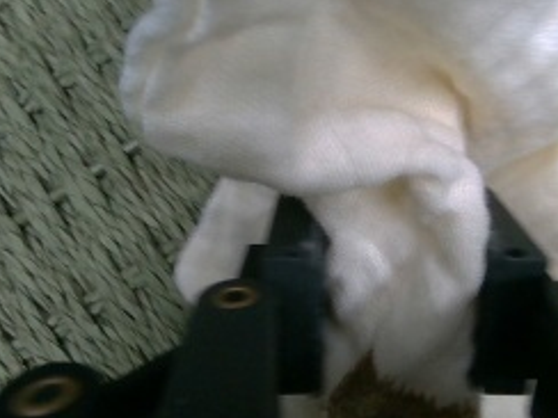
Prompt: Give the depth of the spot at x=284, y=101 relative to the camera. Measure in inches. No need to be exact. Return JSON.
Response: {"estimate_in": 3}

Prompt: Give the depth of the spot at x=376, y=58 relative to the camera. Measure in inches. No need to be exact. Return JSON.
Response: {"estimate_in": 3}

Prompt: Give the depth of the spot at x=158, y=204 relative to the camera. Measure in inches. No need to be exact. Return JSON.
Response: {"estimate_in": 5}

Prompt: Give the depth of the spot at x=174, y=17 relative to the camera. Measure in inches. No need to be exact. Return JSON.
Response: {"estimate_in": 3}

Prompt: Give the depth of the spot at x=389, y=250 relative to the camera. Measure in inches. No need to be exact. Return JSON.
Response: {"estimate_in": 3}

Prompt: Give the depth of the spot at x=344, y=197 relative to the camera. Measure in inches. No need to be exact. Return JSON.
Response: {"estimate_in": 3}

